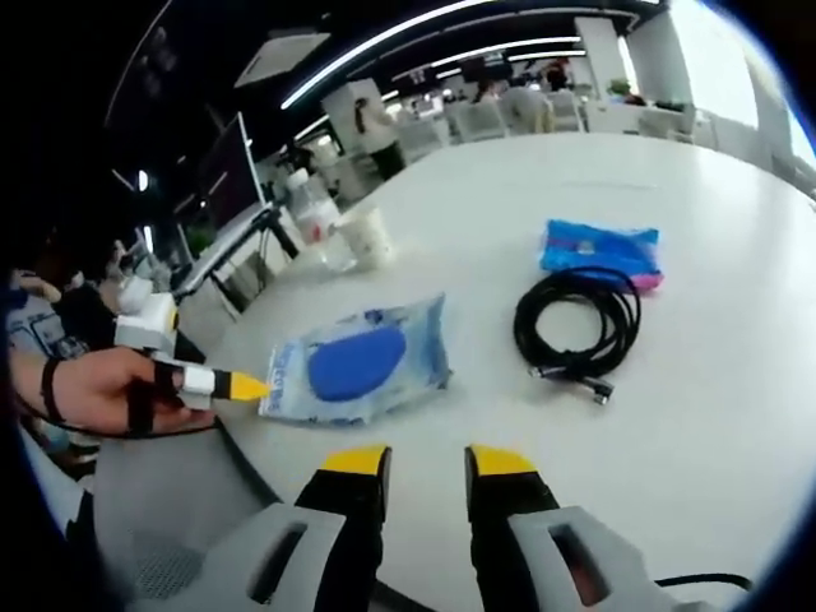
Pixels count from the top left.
The estimated width of the paper cup at (361, 226) is 5.4 centimetres.
The range from the camera to the paper cup at (361, 226) is 33.2 centimetres.
